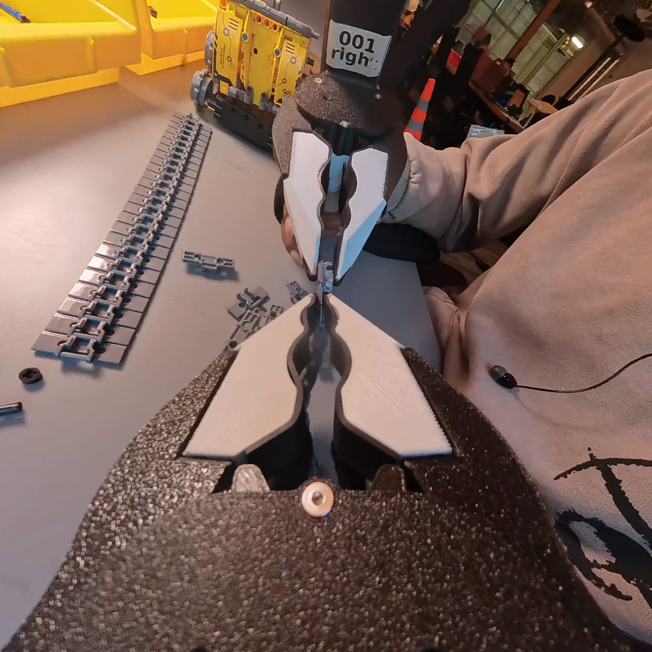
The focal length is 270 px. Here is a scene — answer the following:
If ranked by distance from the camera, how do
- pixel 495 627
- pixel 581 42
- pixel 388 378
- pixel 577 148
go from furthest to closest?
pixel 581 42 > pixel 577 148 > pixel 388 378 > pixel 495 627

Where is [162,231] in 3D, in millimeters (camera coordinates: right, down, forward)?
(-127, -74, 213)

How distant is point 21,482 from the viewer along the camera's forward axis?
0.116m

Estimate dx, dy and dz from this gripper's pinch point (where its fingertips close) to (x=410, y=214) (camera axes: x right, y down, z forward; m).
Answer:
(0.106, -0.127, 0.194)

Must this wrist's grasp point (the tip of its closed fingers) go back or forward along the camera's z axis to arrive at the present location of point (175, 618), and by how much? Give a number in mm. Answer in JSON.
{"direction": "back", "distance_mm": 114}

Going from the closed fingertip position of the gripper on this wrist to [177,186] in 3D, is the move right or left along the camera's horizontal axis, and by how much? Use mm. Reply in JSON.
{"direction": "left", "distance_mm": 134}

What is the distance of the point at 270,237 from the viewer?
270 millimetres

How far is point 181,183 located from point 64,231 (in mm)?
105

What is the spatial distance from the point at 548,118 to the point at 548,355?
269 millimetres

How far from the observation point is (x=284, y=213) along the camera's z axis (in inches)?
7.71

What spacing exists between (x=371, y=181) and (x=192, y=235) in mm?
150

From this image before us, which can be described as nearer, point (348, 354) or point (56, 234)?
point (348, 354)

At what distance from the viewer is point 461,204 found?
1.208 feet

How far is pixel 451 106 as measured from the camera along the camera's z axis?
9.171ft

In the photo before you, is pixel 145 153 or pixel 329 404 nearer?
pixel 329 404

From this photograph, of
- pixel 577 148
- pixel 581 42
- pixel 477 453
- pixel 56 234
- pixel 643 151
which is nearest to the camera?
pixel 477 453

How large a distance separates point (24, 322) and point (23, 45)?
193 mm

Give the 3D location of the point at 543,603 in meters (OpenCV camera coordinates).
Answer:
(0.032, 0.041, 0.040)

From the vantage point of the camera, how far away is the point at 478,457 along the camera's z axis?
0.063 meters

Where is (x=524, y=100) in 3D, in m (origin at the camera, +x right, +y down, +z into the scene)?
(2.745, -3.110, 3.776)

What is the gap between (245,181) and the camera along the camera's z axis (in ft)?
0.981

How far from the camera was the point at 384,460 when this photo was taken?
6.6 cm

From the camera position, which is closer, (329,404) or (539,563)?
(539,563)

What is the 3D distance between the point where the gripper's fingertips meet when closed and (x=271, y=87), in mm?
303

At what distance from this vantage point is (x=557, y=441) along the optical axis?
19.5 centimetres

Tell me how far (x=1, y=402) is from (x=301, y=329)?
14.5cm

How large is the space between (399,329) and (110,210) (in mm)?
268
